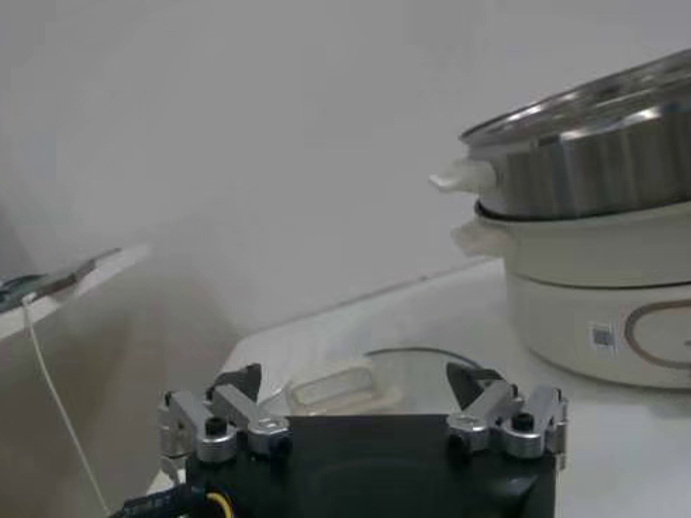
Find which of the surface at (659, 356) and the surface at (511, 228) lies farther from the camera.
Probably the surface at (511, 228).
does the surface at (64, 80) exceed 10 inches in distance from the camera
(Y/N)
Y
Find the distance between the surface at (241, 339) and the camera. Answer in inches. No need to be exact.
The camera is 31 inches from the surface at (241, 339).
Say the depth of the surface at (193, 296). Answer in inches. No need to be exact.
I'd say 32 inches.
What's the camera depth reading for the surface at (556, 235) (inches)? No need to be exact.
Approximately 14 inches.
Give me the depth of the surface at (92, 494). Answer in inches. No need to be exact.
It's 37 inches away.
